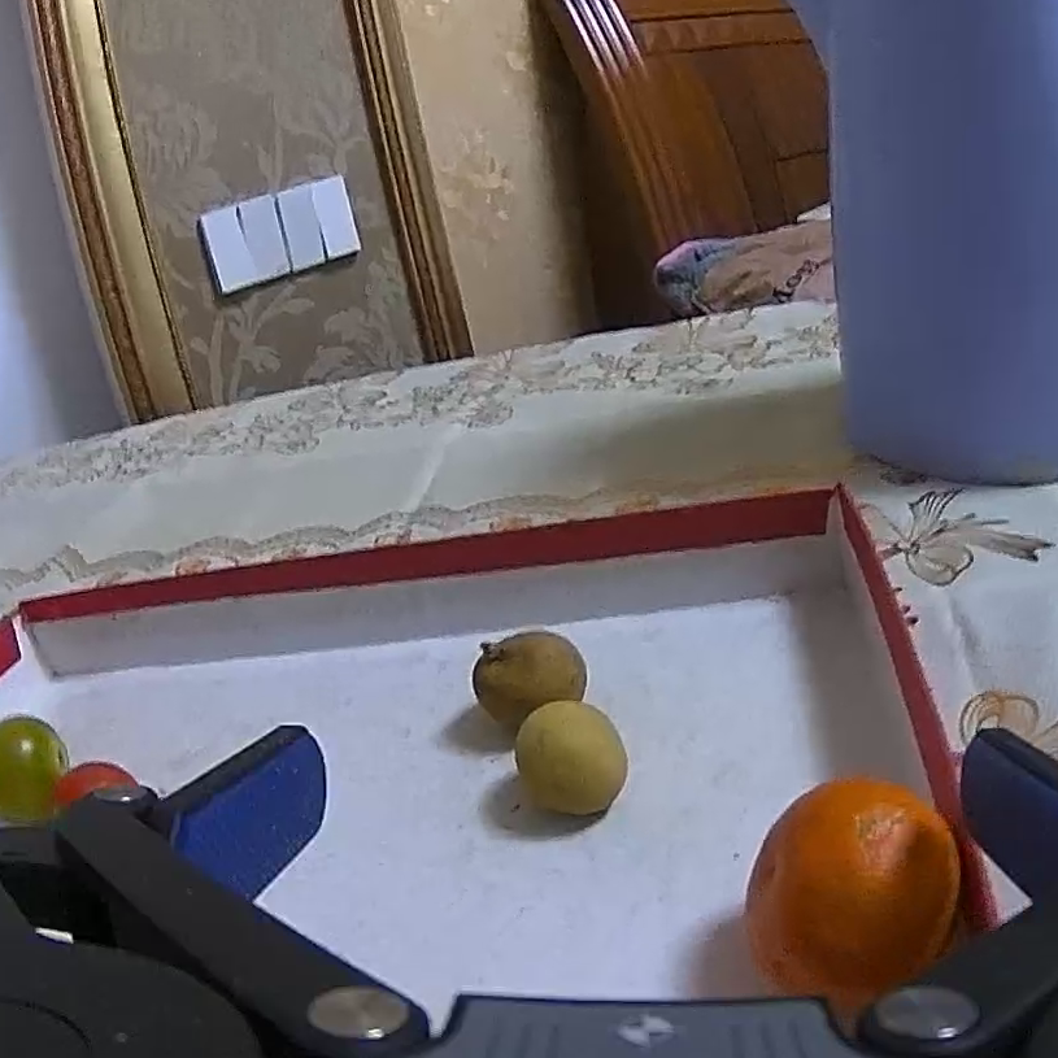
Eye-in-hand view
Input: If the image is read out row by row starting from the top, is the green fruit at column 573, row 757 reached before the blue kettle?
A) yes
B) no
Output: B
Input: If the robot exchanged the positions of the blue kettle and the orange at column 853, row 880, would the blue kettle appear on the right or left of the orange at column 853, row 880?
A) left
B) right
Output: A
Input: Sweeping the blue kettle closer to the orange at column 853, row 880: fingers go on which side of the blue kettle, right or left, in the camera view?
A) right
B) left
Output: A
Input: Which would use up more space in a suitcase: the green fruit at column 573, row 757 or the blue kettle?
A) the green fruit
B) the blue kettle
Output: B
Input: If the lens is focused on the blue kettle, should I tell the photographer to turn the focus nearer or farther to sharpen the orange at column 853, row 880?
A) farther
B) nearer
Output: B
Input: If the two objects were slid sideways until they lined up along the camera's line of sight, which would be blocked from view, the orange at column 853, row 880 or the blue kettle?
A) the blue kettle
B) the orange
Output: A
